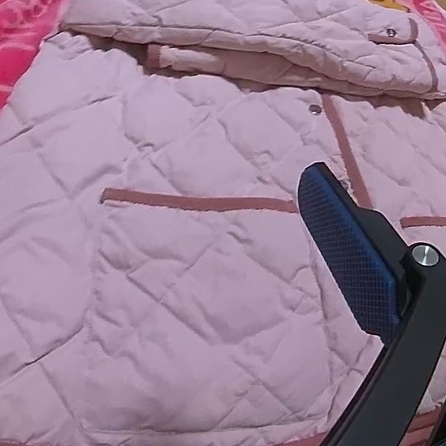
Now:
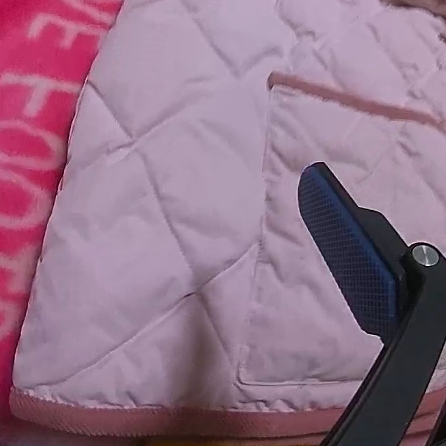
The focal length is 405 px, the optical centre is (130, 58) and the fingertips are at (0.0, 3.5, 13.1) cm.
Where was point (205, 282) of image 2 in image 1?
[43, 354]
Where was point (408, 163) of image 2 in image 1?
[237, 250]
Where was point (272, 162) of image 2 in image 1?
[100, 263]
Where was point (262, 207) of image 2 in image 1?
[88, 298]
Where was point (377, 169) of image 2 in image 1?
[200, 260]
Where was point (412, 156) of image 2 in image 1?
[242, 243]
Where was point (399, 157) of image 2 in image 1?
[225, 247]
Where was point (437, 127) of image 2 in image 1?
[280, 209]
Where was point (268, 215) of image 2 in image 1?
[96, 304]
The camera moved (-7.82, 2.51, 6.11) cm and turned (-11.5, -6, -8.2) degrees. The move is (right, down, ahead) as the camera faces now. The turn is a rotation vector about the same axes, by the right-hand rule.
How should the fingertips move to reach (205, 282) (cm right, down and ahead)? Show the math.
In image 1: (43, 354)
Lens distortion: too large to triangulate
Depth ~ 13.8 cm
Right of the camera ~ 2.9 cm
Down from the camera ~ 8.7 cm
From the fingertips = (right, down, depth) - fingertips = (2.9, 8.7, 13.8) - (0.0, 3.5, 13.1) = (2.9, 5.2, 0.7) cm
If I closed now, would that point be between the fingertips? no
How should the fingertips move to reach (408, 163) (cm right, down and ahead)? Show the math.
In image 1: (237, 250)
Lens distortion: too large to triangulate
Depth ~ 18.4 cm
Right of the camera ~ 15.7 cm
Down from the camera ~ 6.0 cm
From the fingertips = (right, down, depth) - fingertips = (15.7, 6.0, 18.4) - (0.0, 3.5, 13.1) = (15.7, 2.5, 5.3) cm
If I closed now, would that point be between the fingertips? no
